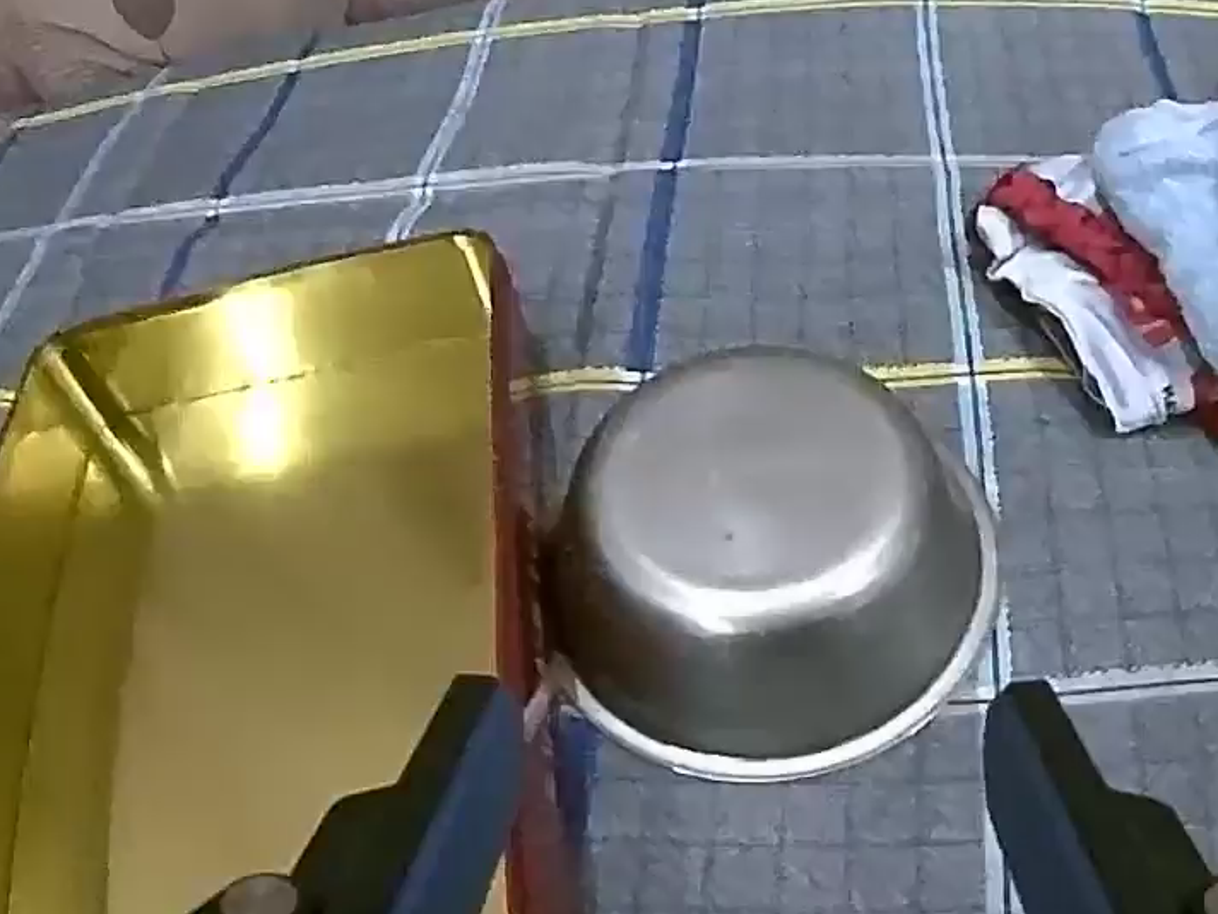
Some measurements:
Determine the physical width of the steel bowl. Use a full sentence.
To grasp the steel bowl, the gripper must open about 12 cm.
What's the depth of the gold tray in this frame? Use a full sentence.
From where the picture was taken, the gold tray is about 30 cm away.
how far is it the gold tray located at x=238, y=550 to the steel bowl located at x=770, y=565
Use a full sentence.
Measured in 3D, the distance from the gold tray located at x=238, y=550 to the steel bowl located at x=770, y=565 is 17 cm.
